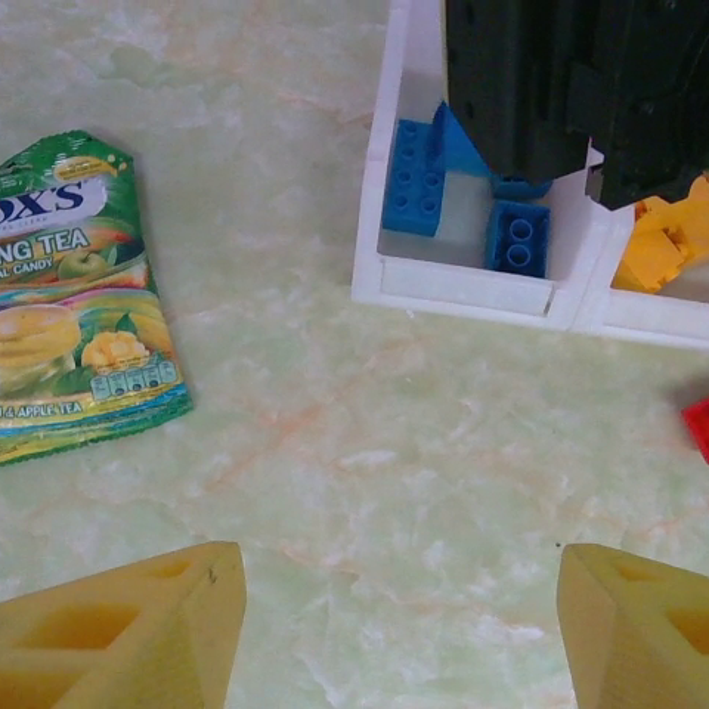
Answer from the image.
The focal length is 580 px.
Tell me how much farther the gripper must advance to line up with the green snack packet. No need to be exact.
Answer:
182 mm
My fingers vs the green snack packet: how far apart, left to right? No need to be exact.
Answer:
180 mm to the left
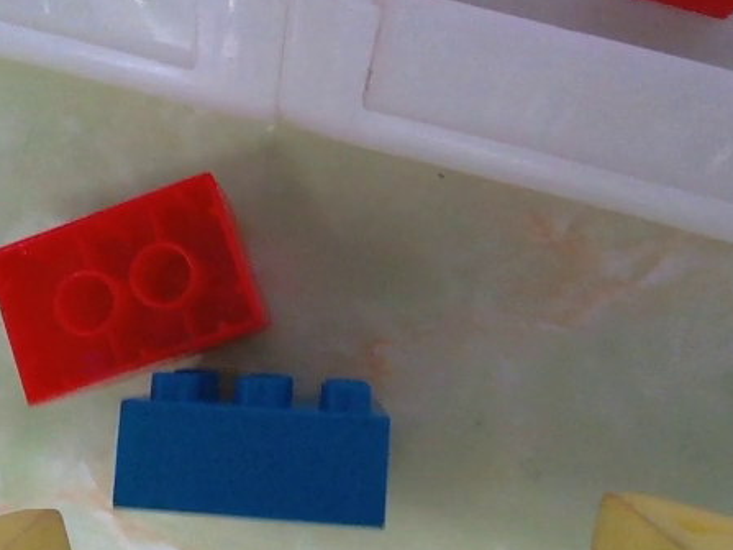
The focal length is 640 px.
Tell me how much farther the gripper must advance to line up with the blue lego near x=199, y=452. No need to be exact.
Answer:
20 mm
My fingers vs the blue lego near x=199, y=452: how far apart, left to right? No need to be exact.
Answer:
23 mm to the left
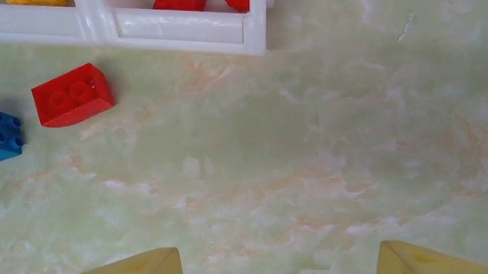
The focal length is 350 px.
Tell me how much farther the gripper must advance to line up with the blue brick. No need to be exact.
Answer:
157 mm
My fingers vs the blue brick: how far apart, left to right? No need to be exact.
Answer:
200 mm to the left
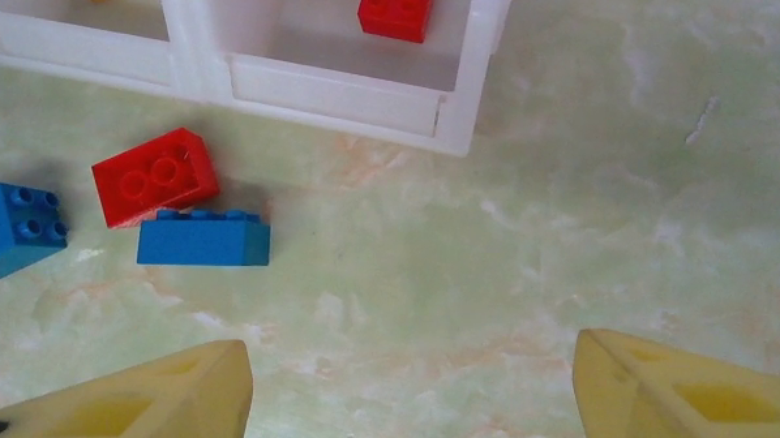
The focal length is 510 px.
Tell me how much farther the gripper must advance to line up with the blue lego near x=22, y=227. No need to be exact.
Answer:
125 mm
My fingers vs the blue lego near x=22, y=227: how far apart, left to right? No need to be exact.
Answer:
174 mm to the left
